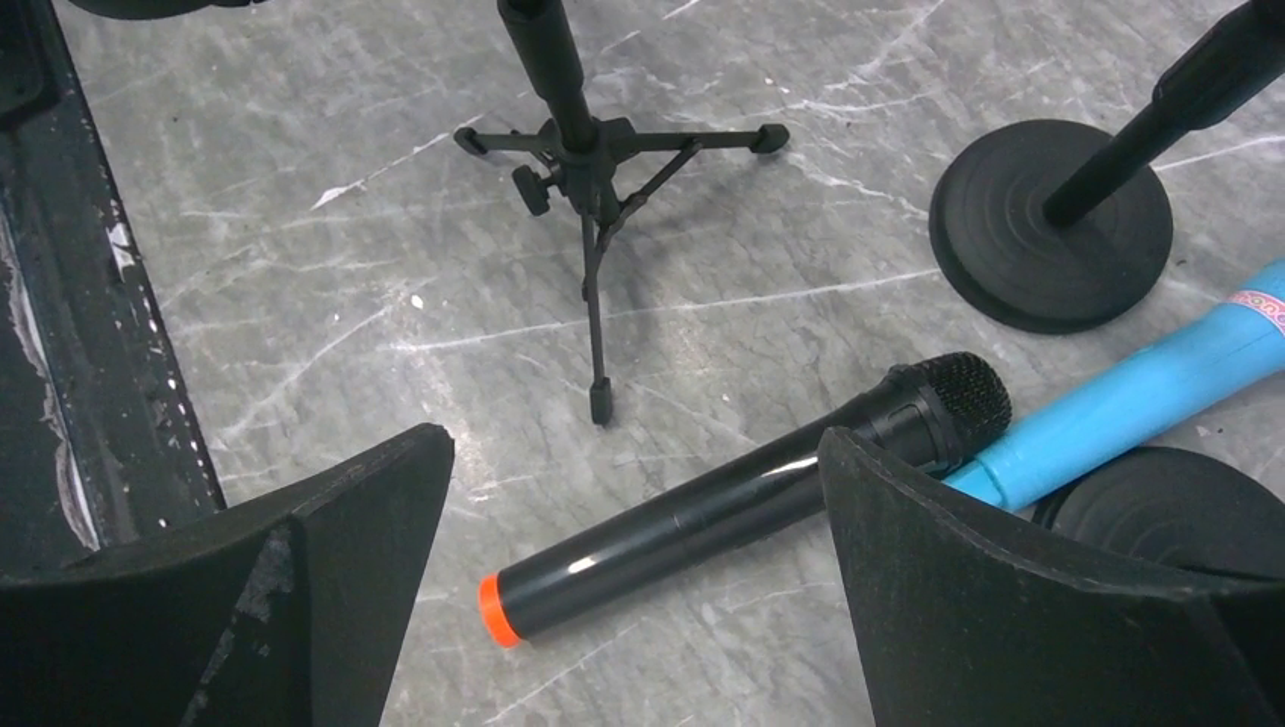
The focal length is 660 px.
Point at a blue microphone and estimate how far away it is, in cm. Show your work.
Pixel: (1220, 355)
Opposite edges: (1112, 366), (1155, 434)
Size in pixels = √((1155 - 1112)² + (434 - 366)²) = 80 px
Real size ≈ 3.2 cm
Distance from the camera = focal length × real size / size in pixels = 660 × 3.2 / 80 = 26.4 cm
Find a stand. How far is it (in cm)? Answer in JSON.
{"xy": [582, 144], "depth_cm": 26.0}
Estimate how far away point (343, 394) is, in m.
0.34
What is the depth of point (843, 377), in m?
0.32
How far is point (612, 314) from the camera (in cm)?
34.0
